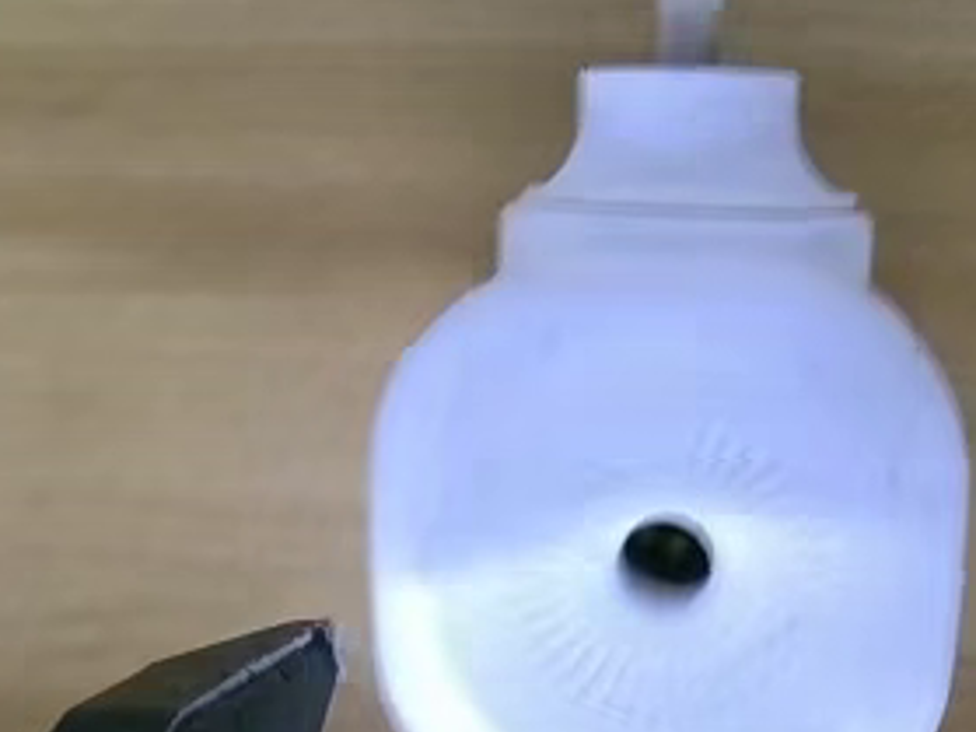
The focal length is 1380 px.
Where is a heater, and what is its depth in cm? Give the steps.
Location: (669, 579)
Edges: (397, 369), (939, 369)
Apparent size = 939 - 397 = 542 px
True size ≈ 4.7 cm
Distance = focal length × true size / apparent size = 1380 × 4.7 / 542 = 12.0 cm
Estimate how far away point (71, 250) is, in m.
0.15
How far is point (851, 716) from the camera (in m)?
0.12
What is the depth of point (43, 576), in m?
0.16
